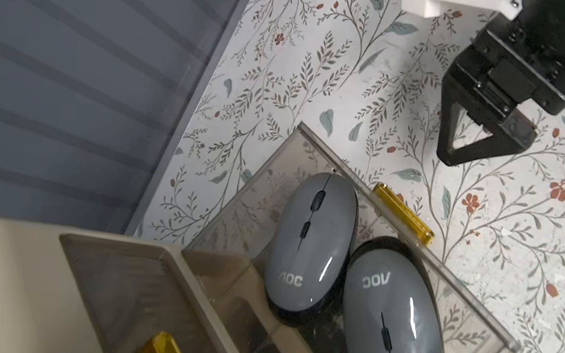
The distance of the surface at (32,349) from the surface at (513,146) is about 244 mm.
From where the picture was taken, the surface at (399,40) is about 385 mm away.
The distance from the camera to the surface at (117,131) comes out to 524 mm.
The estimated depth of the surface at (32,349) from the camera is 154 mm.
